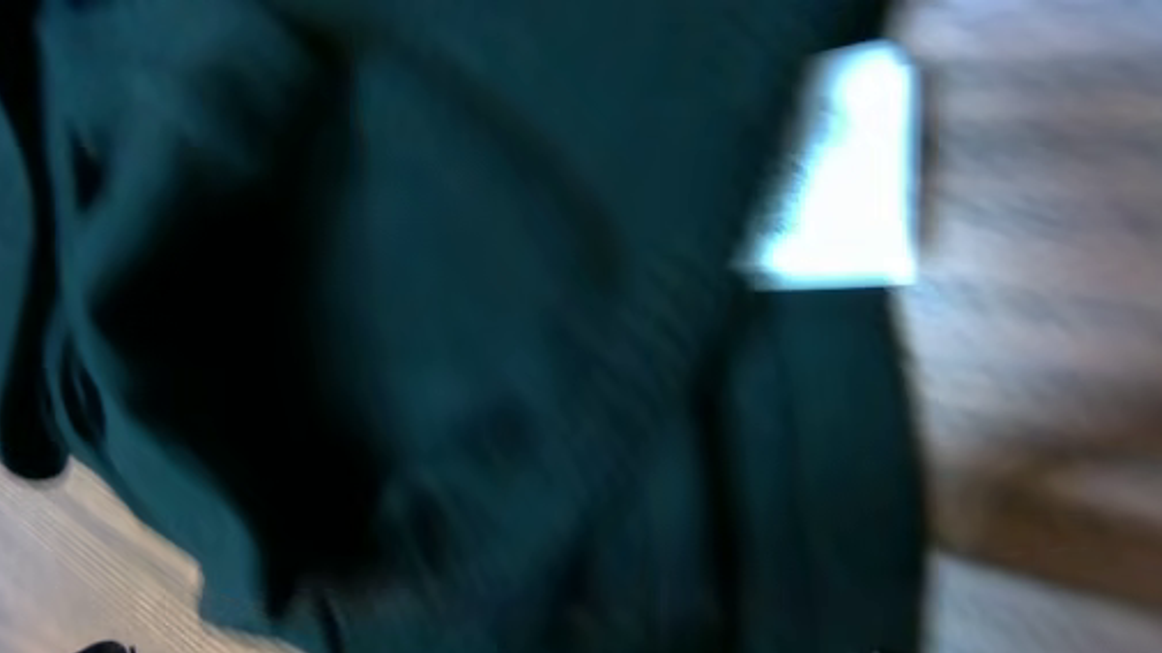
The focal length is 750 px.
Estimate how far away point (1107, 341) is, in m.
0.092
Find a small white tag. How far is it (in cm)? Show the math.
Location: (831, 233)
Endpoints: (824, 288), (832, 51)
Span in pixels = sqrt((832 - 824)^2 + (288 - 51)^2) = 237 px
Actual span: about 3.0 cm
Depth = focal length * actual span / span in pixels = 750 * 3.0 / 237 = 9.5 cm
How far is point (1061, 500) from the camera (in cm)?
9.8
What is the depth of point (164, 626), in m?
0.253
